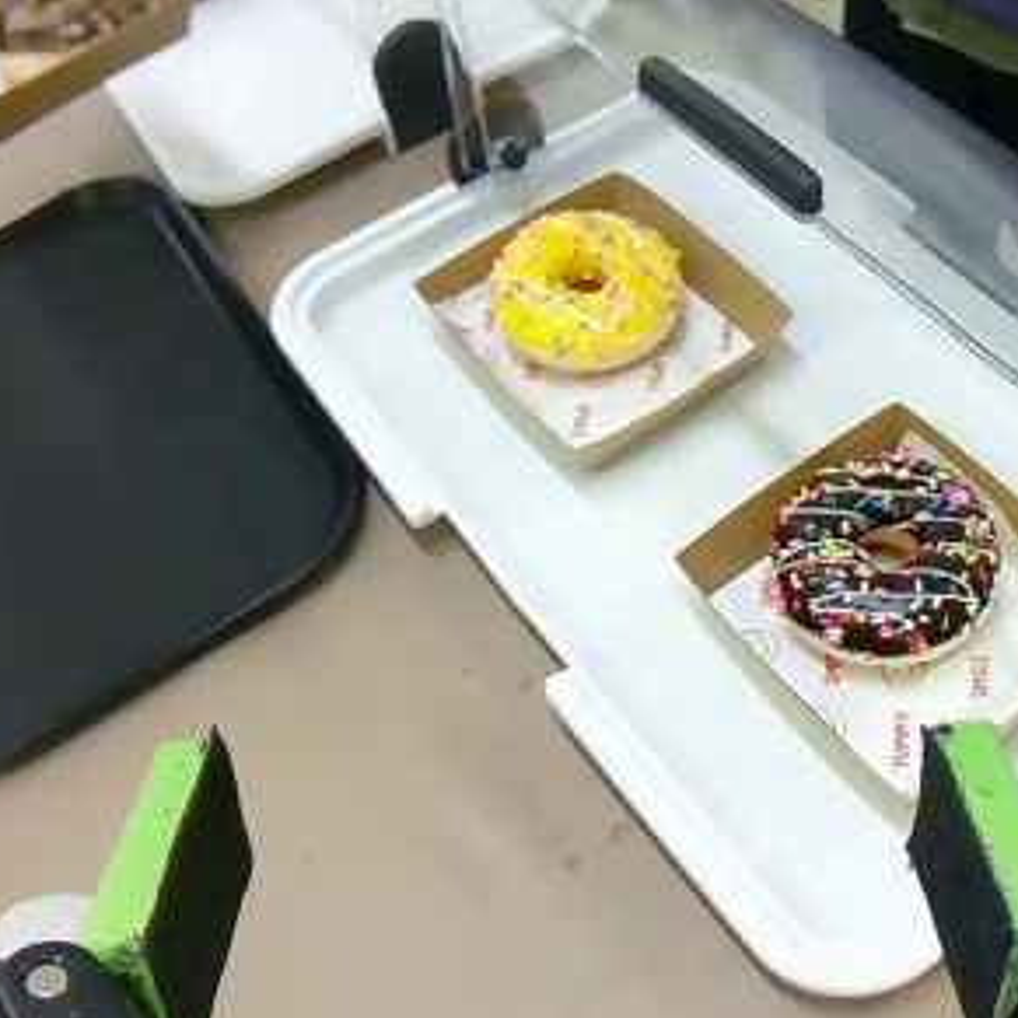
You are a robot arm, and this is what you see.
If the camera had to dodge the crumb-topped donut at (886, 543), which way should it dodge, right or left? left
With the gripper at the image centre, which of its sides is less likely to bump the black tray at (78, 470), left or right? right
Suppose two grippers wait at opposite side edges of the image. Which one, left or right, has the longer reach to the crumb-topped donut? left
